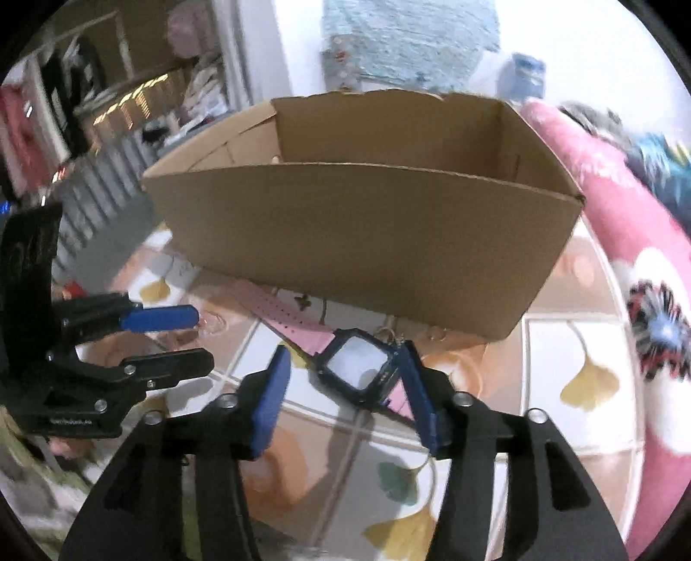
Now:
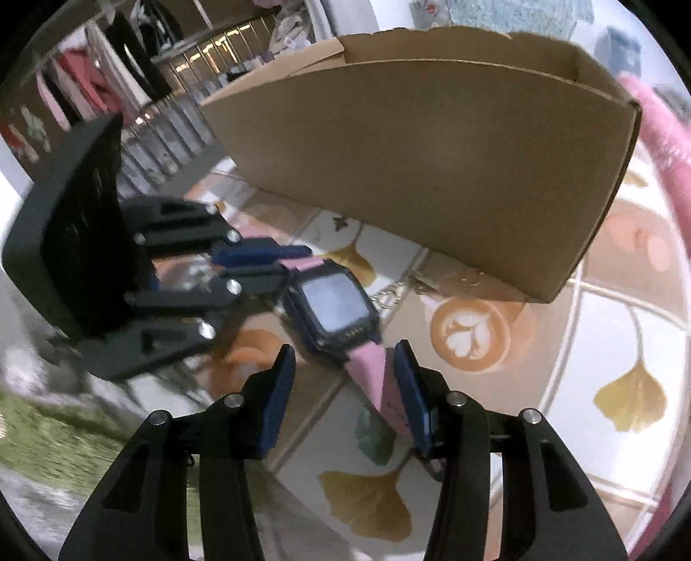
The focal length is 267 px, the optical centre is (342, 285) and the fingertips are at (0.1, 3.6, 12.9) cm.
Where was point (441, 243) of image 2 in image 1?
[404, 309]
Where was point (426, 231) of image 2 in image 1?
[388, 301]
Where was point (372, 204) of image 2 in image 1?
[330, 281]
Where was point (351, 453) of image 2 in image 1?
[384, 503]
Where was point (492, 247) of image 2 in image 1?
[455, 307]
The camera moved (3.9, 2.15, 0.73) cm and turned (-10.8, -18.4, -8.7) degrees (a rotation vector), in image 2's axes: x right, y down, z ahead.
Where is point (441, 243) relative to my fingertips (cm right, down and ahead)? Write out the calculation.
Same point in image 1: (404, 309)
Lens distortion: small
Corrected for the turn = (404, 309) rotated by (10.8, 18.4, 8.7) degrees = (504, 276)
Disparity in x = 504 - 441 = 63 px
Pixels from centre = 504 - 342 = 162 px
Depth = (focal length * move right - pixels from centre * move ahead) / disparity = (267 * 3.9 - 162 * 0.73) / 63 = (1041.3 - 118.26) / 63 = 923.04 / 63 = 14.7 cm
Right of the camera ~ 5.8 cm
Down from the camera ~ -2.5 cm
From the fingertips = (right, down, depth) - fingertips = (5.8, -2.5, 14.7) - (0.1, 3.6, 12.9) = (5.7, -6.1, 1.8) cm
Is that point where the fingertips would close? no
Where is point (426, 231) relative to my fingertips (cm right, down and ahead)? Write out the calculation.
Same point in image 1: (388, 301)
Lens distortion: small
Corrected for the turn = (388, 301) rotated by (10.8, 18.4, 8.7) degrees = (486, 264)
Disparity in x = 486 - 426 = 60 px
Pixels from centre = 486 - 342 = 144 px
Depth = (focal length * move right - pixels from centre * move ahead) / disparity = (267 * 3.9 - 144 * 0.73) / 60 = (1041.3 - 105.12) / 60 = 936.18 / 60 = 15.6 cm
Right of the camera ~ 5.2 cm
Down from the camera ~ -3.3 cm
From the fingertips = (right, down, depth) - fingertips = (5.2, -3.3, 15.6) - (0.1, 3.6, 12.9) = (5.1, -6.9, 2.7) cm
Is that point where the fingertips would close? no
